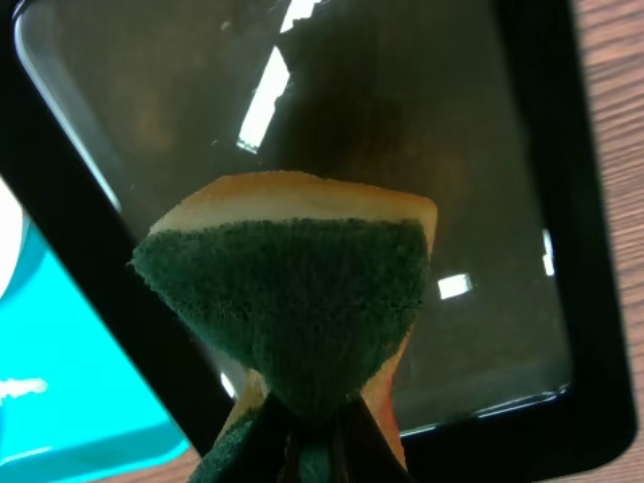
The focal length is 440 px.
What depth does the camera see the surface at (408, 161) at? I need it in cm. Tell me briefly.
=> Depth: 18.0 centimeters.
Determine whether the surface at (629, 101) is positioned farther from the camera than the surface at (466, 395). Return a boolean.
=> false
How far back from the lens is the surface at (408, 232)? I need it in cm. Tell me briefly.
=> About 8.1 centimeters from the camera.
camera to the surface at (204, 124) distance pls
I need it in cm. Tell me briefly.
=> Roughly 17.5 centimeters.
Tell me the distance from the viewpoint to the surface at (577, 168). I need it in cm. Answer in a sentence.
=> The camera is 15.1 centimeters from the surface at (577, 168).
How much is the distance from the surface at (204, 124) to the surface at (408, 232)? I need it in cm. Tell me briefly.
=> 12.2 centimeters or so.
The surface at (95, 389) from the surface at (629, 101), distance? I need it in cm. Answer in a sentence.
=> They're about 29.0 centimeters apart.
